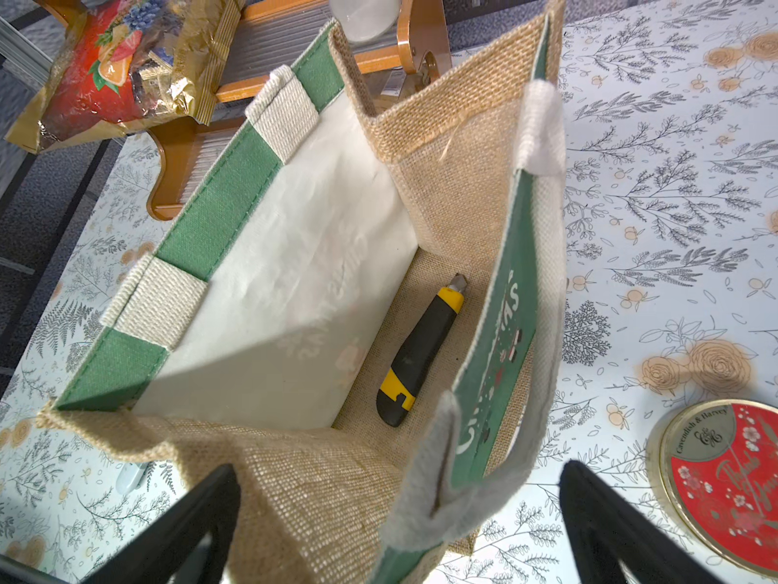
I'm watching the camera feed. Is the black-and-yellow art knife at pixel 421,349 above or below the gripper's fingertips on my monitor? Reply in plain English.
The black-and-yellow art knife at pixel 421,349 appears above the gripper's fingertips in the photo.
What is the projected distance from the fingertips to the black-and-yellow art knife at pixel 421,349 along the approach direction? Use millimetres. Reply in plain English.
Along where the gripper points, the separation between its tips and the black-and-yellow art knife at pixel 421,349 is 221 mm.
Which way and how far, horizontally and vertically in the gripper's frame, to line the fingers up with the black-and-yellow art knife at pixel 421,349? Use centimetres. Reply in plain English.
The alignment correction needed for the black-and-yellow art knife at pixel 421,349 in the end effector's frame is 2.5 cm right and 11.3 cm down.
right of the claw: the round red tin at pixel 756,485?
yes
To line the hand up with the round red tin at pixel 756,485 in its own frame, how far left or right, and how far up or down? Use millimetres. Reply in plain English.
The sideways and vertical offset from the gripper's axis to the round red tin at pixel 756,485 is 236 mm right and 112 mm down.
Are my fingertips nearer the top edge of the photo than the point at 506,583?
Yes.
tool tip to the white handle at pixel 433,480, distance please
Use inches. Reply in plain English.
The white handle at pixel 433,480 lies roughly 0.4 in from the fingertips.
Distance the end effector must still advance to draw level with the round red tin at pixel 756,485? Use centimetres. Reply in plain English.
To be level with the round red tin at pixel 756,485, the gripper must still advance 7.9 cm.
